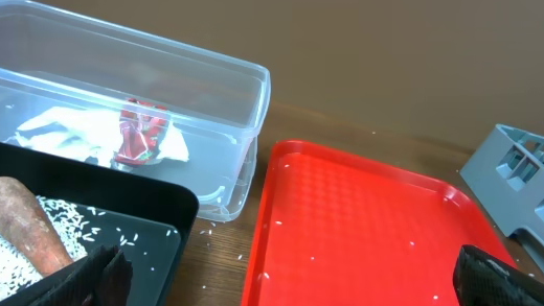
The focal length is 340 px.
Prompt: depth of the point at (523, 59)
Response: approximately 56.0cm

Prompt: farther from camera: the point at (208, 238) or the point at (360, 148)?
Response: the point at (360, 148)

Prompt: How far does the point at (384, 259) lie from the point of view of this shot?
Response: approximately 34.8cm

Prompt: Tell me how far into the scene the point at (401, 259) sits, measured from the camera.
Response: approximately 35.4cm

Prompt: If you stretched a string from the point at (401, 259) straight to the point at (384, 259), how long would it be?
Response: approximately 2.1cm

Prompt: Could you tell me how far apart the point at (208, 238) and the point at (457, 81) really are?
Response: approximately 51.9cm

